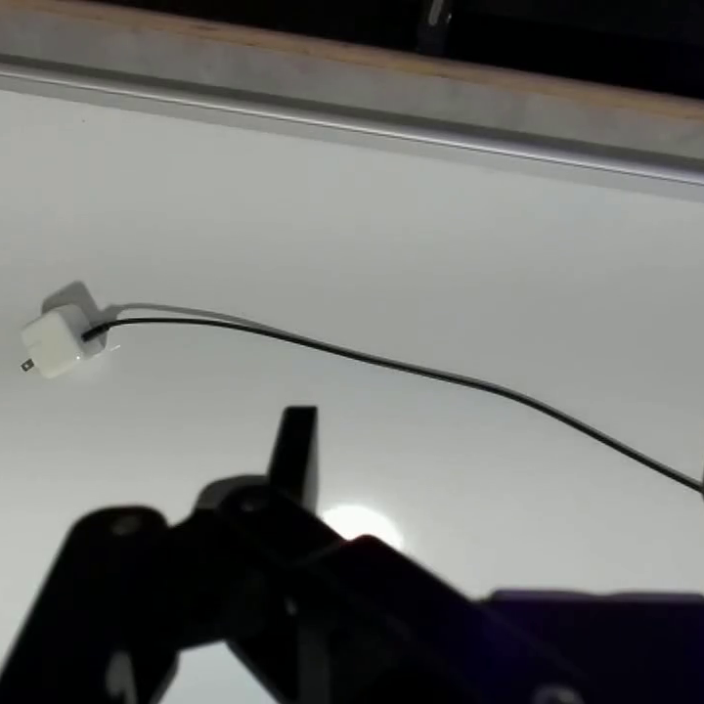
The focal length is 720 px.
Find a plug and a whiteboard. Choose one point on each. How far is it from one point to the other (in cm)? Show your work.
Plug: pixel (58, 348), depth ≈ 54.6 cm
Whiteboard: pixel (662, 311), depth ≈ 47.0 cm
Gap in the image plane ≈ 43.1 cm
Depth gap = 54.6 - 47.0 = 7.6 cm
Distance = sqrt(gap in the image plane^2 + depth gap^2) = sqrt(43.1^2 + 7.6^2) = 43.8 cm
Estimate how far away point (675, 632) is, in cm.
9.0
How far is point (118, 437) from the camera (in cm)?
58.6
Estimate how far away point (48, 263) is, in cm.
56.1
